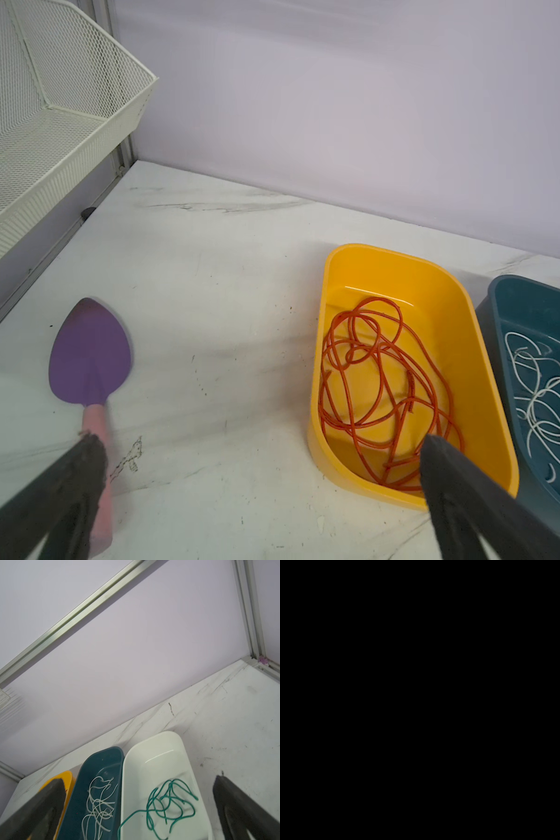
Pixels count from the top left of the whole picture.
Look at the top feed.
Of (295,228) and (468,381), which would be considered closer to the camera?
(468,381)

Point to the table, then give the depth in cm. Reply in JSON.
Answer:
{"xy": [214, 290], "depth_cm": 38.7}

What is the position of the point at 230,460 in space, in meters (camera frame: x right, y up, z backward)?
(-0.044, -0.148, -0.276)

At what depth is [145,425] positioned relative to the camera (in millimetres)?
282

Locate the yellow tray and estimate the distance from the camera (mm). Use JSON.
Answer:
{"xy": [384, 271], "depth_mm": 399}

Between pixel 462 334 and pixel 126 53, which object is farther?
pixel 462 334

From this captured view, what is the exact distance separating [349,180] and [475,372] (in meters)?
0.34

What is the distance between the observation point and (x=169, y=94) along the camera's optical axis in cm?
48.8

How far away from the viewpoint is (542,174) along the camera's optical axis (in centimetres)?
48.6

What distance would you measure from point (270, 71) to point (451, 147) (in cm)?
28.5

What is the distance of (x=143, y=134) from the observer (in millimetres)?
541

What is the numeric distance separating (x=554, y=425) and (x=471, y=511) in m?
0.37

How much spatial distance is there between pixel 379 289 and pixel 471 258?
7.86 inches

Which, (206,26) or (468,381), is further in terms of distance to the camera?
(206,26)

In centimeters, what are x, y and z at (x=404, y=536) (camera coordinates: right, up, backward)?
(10.2, -19.6, -26.6)

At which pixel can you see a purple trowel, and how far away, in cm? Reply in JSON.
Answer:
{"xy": [91, 353], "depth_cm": 30.4}

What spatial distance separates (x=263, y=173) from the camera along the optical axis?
55.8 centimetres

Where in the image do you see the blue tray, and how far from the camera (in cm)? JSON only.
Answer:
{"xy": [554, 311], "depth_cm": 40.4}

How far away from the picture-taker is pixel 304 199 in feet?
1.90

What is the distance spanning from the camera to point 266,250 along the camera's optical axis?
1.461 ft

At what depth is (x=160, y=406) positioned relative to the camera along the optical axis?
11.58 inches
